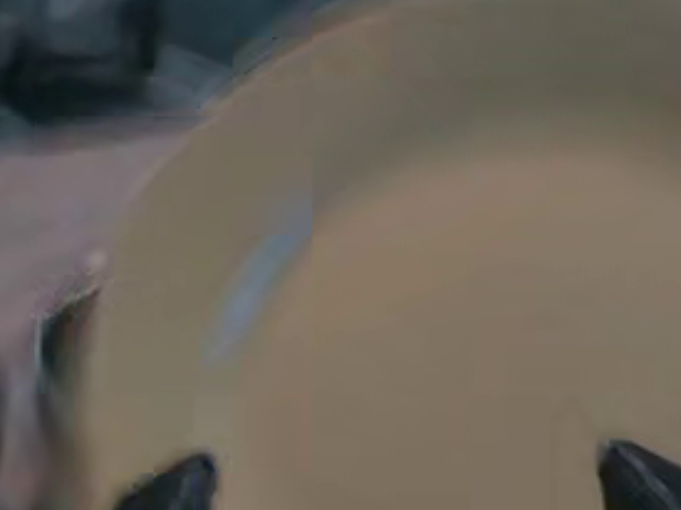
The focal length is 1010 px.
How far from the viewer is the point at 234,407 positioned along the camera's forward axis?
0.20 metres

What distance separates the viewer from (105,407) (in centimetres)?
18.3

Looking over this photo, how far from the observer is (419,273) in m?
0.21

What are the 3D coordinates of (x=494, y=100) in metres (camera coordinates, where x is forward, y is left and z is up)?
(0.222, -0.033, 0.033)

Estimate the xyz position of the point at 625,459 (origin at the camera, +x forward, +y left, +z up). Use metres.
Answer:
(0.099, -0.028, -0.020)

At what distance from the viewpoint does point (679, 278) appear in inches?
8.50

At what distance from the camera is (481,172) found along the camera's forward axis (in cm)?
22.1

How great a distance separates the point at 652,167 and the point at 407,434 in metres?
0.08

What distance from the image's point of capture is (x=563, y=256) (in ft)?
0.69

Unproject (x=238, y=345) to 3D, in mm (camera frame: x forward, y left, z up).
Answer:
(205, 21, -19)

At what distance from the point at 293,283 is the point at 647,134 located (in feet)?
0.27

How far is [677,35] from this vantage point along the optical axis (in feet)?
0.72

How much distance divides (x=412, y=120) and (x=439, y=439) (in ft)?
0.23

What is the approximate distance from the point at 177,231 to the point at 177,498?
4.76 inches

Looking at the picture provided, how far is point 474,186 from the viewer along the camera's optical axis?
22.0 cm

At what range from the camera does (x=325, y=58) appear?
220mm
